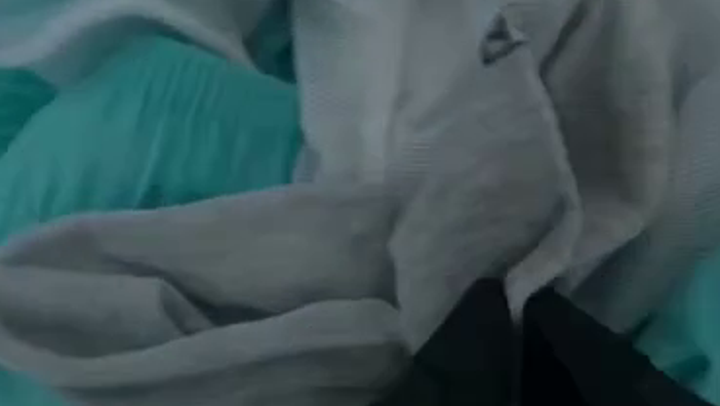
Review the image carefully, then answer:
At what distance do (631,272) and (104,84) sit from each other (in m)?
0.100

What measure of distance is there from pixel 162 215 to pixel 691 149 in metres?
0.091

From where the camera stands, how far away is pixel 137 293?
0.114 meters

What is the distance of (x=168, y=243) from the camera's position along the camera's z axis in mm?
114

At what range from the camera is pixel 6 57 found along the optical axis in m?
0.115

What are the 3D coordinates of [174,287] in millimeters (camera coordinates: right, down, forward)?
(-32, 15, 118)

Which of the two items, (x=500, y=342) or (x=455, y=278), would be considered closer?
(x=500, y=342)

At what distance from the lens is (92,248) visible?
11.5 centimetres

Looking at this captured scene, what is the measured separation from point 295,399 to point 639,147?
7.5cm

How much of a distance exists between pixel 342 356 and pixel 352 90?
1.83 inches

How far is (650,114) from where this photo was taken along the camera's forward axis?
0.104m

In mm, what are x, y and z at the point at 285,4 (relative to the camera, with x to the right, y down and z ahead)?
(-13, -37, 121)

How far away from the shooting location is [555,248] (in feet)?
0.337

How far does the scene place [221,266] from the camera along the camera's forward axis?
0.115m

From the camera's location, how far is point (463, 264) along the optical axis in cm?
10.8

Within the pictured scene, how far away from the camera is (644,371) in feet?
0.221

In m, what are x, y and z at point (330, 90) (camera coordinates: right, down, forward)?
(-0.005, -0.020, 0.115)

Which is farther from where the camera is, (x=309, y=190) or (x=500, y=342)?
(x=309, y=190)

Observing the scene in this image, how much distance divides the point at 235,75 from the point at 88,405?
0.201 feet

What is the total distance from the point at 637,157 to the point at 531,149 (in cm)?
2.0
